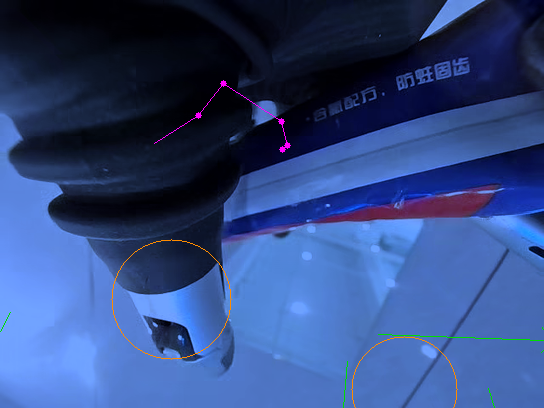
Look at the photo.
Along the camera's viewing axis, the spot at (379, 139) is seven centimetres out.
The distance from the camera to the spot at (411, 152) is seven centimetres.
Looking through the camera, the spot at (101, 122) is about four centimetres away.
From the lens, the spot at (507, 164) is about seven centimetres away.
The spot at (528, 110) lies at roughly six centimetres from the camera.
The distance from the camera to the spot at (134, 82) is four centimetres.
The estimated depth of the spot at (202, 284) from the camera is eight centimetres.
